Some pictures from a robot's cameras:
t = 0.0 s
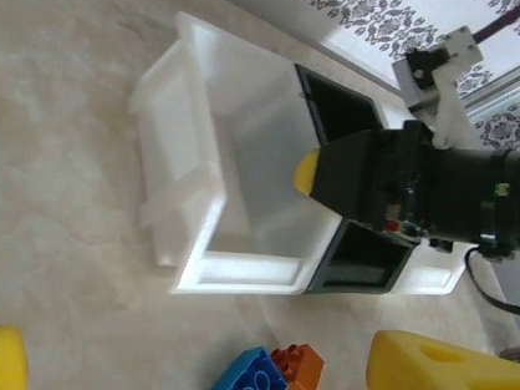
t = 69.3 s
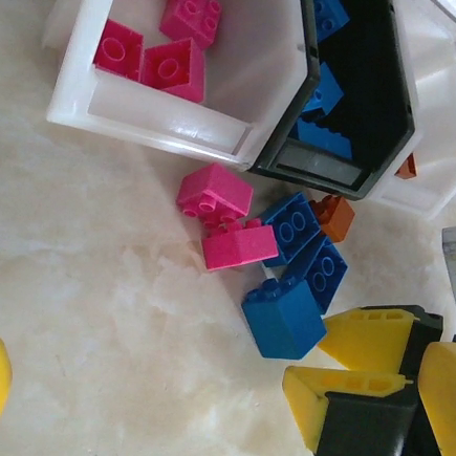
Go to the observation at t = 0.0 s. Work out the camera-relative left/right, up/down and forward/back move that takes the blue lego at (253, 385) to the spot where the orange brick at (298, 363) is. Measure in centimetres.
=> 3.3 to the right; 0.6 up; 2.1 forward
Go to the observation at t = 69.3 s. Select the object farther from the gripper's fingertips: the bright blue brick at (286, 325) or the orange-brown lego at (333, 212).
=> orange-brown lego
